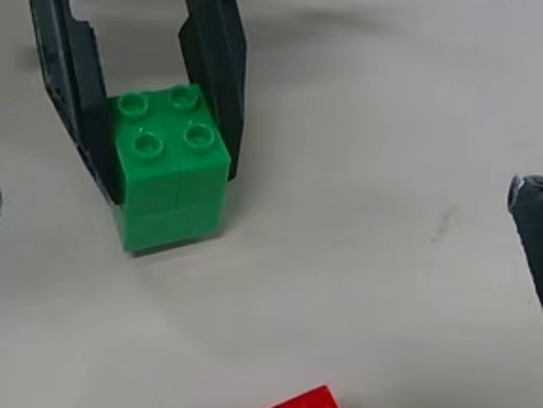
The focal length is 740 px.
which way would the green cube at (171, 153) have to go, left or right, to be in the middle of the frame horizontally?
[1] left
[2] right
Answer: 2
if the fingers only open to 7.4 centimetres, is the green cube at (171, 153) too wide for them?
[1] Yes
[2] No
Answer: 2
